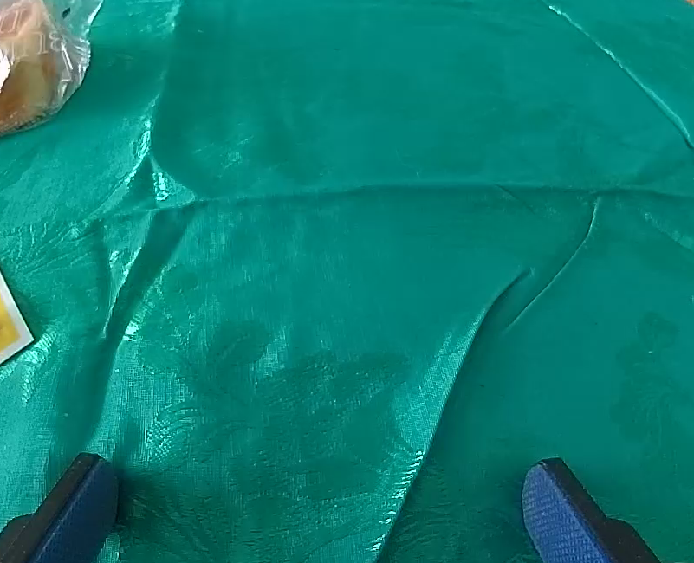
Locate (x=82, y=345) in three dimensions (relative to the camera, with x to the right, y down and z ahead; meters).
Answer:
(-0.072, 0.017, 0.132)

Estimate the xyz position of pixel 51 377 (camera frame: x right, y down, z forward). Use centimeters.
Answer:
(-7.9, 2.5, 12.5)

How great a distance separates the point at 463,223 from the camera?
0.167 metres

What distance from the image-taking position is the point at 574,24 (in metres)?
0.303

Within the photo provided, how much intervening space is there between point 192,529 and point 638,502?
0.106 m

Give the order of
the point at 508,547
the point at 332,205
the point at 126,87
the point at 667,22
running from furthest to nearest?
the point at 667,22
the point at 126,87
the point at 332,205
the point at 508,547

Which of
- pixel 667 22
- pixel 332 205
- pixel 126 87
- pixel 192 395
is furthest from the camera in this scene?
pixel 667 22

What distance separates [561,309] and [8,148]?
0.225 meters

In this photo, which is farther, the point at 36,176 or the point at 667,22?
the point at 667,22

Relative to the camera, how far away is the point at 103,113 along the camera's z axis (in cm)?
20.9

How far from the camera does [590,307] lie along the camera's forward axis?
0.147 m

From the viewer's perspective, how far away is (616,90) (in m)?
0.241

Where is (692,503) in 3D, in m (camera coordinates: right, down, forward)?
(0.090, 0.055, 0.107)

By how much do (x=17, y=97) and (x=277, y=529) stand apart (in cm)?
20.7

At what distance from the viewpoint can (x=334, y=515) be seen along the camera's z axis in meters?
0.107

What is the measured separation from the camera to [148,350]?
0.132 meters

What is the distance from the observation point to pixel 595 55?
268 millimetres

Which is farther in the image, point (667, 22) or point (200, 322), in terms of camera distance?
point (667, 22)

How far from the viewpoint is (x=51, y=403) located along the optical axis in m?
0.120

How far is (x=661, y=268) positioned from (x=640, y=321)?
29 millimetres

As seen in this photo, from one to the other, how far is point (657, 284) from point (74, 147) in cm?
22.2

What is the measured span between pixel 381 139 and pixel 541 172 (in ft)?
0.201

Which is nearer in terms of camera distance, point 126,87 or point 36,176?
point 36,176
